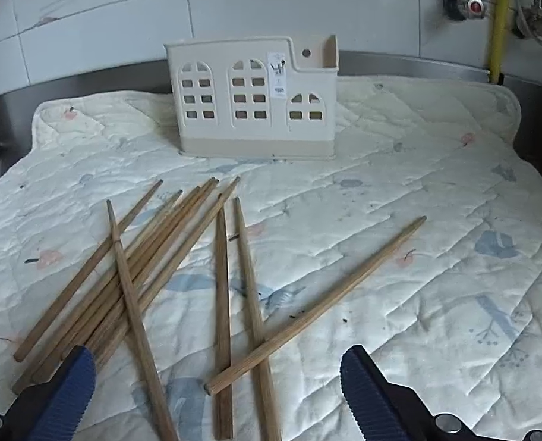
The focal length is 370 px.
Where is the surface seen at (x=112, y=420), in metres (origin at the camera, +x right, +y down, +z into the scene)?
(-0.079, 0.102, 0.154)

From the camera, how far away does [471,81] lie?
44.7cm

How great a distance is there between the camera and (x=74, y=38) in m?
0.494

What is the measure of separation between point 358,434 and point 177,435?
0.291 ft

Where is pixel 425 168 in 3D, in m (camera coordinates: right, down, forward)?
(0.184, -0.064, 0.402)

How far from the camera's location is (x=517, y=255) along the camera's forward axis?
0.851ft

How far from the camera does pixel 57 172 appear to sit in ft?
1.417

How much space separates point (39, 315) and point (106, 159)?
28.7cm

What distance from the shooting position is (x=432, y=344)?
19.4cm

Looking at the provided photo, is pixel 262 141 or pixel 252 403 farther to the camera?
pixel 262 141

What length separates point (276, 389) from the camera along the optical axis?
0.176 m

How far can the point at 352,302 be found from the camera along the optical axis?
22.7 cm

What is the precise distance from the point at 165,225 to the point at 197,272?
69mm

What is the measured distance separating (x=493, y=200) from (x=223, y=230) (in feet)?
0.925

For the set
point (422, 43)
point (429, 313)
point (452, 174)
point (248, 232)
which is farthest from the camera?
point (422, 43)

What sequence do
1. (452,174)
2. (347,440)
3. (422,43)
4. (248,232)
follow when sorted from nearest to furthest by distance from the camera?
(347,440) → (248,232) → (452,174) → (422,43)

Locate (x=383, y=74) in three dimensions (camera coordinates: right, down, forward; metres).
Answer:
(0.163, -0.206, 0.471)

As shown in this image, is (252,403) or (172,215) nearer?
(252,403)

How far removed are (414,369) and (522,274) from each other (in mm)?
143

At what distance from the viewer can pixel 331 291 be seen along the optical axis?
0.772 ft

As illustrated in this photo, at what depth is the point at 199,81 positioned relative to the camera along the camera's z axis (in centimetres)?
39.2

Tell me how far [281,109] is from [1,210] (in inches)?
13.85

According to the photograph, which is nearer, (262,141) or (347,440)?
(347,440)
